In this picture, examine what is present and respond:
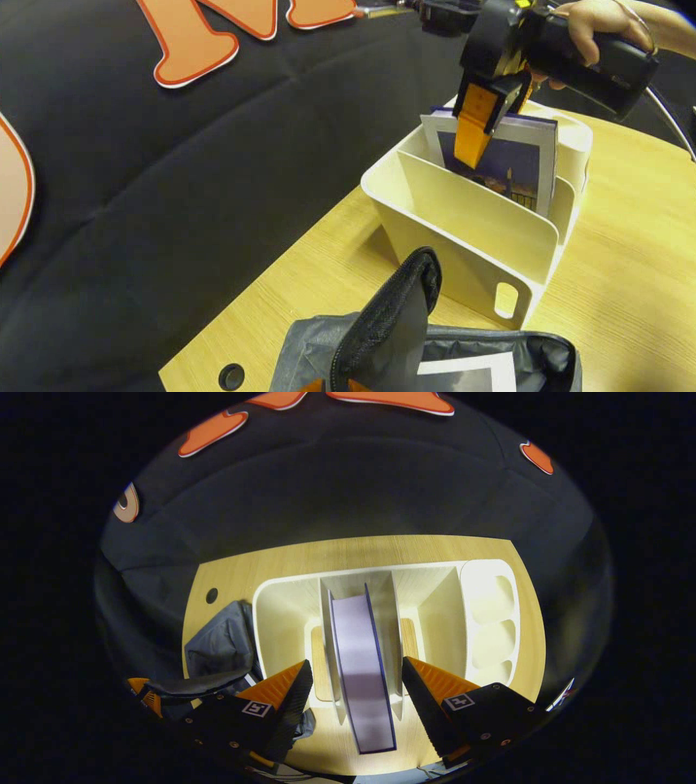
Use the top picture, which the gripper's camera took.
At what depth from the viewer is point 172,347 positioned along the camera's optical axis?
453mm

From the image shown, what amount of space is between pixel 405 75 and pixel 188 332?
29.90 inches

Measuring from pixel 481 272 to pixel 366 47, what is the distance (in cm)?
49.3

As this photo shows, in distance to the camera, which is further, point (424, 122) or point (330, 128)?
point (330, 128)

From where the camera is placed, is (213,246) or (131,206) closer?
(131,206)

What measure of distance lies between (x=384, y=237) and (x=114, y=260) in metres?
0.45

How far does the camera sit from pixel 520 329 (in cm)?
32.4

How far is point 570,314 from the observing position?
31.7cm

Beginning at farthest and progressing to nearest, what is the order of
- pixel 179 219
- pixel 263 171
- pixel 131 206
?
pixel 263 171 > pixel 179 219 > pixel 131 206

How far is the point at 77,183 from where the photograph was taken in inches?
10.44

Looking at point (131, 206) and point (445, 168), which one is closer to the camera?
point (131, 206)

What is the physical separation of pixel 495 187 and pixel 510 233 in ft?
0.22

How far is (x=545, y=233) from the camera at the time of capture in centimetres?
31.0

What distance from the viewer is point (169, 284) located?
1.360 feet

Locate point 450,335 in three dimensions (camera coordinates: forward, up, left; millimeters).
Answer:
(328, -185, -130)

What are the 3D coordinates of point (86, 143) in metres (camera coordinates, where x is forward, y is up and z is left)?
(0.261, 0.091, 0.293)

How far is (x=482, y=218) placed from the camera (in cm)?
38.1

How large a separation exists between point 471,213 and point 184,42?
44.5cm

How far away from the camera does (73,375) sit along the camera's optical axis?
27.9cm

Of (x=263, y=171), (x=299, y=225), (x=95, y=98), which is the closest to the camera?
(x=95, y=98)

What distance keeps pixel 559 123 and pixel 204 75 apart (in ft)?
1.88

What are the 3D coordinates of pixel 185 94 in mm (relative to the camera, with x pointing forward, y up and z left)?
(341, 159, 198)

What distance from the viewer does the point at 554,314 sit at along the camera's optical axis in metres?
0.33
